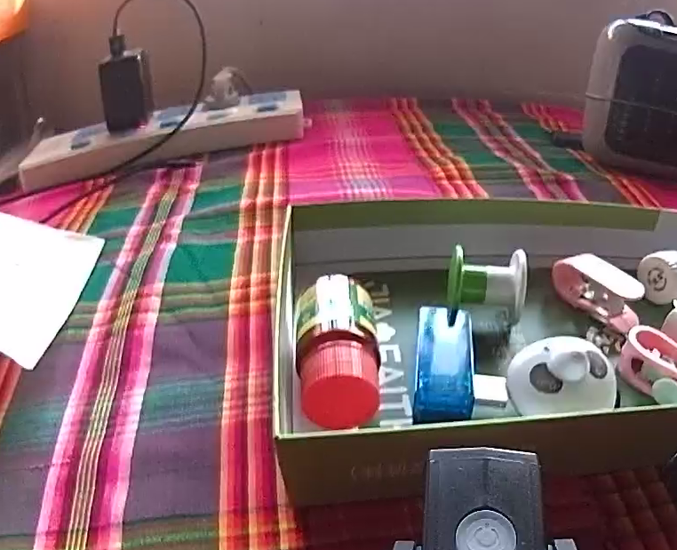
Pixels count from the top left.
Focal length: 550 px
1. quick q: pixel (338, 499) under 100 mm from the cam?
No
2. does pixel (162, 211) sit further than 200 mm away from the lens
Yes
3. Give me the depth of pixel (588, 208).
Roughly 272 mm
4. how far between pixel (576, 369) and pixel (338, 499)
Roughly 99 mm
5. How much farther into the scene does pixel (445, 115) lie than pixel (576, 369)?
Roughly 333 mm
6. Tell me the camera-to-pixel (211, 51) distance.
Roughly 577 mm
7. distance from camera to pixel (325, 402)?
Roughly 180 mm
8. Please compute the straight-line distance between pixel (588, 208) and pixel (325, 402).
Roughly 183 mm
